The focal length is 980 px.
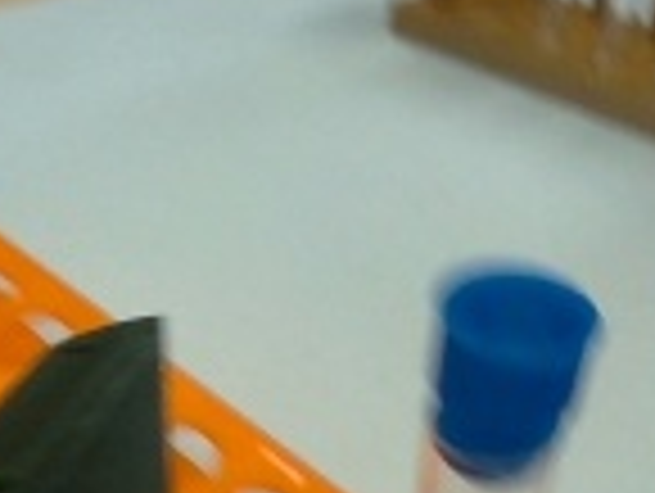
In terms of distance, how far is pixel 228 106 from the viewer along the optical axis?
1.301 feet

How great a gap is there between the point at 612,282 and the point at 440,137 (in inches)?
4.02

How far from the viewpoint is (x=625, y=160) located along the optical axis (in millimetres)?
366

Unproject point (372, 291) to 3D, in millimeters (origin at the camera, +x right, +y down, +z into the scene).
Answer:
(14, 14, 297)

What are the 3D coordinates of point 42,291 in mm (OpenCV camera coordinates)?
(-61, 10, 214)

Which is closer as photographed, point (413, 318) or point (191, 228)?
point (413, 318)

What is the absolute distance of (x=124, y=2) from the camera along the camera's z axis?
1.584 ft

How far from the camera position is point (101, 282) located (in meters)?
0.297

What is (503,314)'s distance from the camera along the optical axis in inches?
3.90

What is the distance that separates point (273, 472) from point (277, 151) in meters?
0.209

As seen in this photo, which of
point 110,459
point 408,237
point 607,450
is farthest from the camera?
point 408,237

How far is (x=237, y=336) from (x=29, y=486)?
209mm

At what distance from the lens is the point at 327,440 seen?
245 millimetres

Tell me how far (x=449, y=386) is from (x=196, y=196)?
0.819 ft

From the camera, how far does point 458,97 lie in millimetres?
406

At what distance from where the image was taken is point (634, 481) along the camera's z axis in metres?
0.233

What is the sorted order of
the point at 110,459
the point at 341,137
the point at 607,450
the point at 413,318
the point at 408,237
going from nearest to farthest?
1. the point at 110,459
2. the point at 607,450
3. the point at 413,318
4. the point at 408,237
5. the point at 341,137

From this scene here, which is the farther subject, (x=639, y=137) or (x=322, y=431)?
(x=639, y=137)

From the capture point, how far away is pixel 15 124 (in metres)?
0.381

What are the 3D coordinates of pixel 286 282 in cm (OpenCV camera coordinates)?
(-1.2, 1.1, 29.9)

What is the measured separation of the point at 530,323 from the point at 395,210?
23.7 cm

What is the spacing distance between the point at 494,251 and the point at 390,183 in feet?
0.168

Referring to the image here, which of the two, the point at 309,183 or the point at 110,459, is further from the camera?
the point at 309,183
